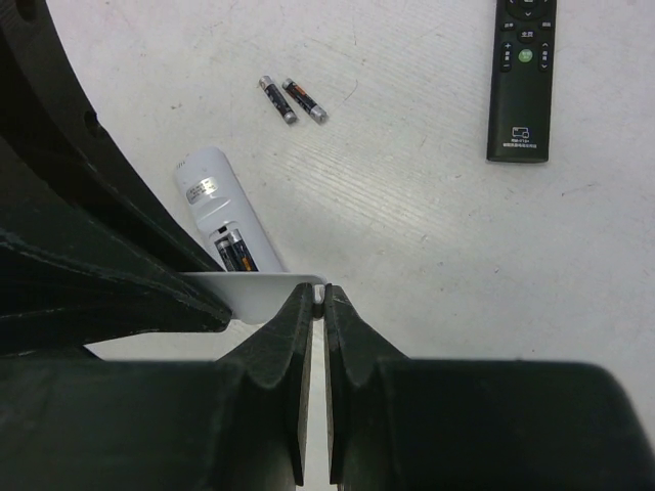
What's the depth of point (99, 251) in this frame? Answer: ~0.11 m.
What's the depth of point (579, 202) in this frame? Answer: ~0.27 m.
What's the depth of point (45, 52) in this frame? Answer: ~0.10 m.
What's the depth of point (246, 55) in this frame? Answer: ~0.33 m.
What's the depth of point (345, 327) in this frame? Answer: ~0.10 m.
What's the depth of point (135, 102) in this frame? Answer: ~0.35 m.
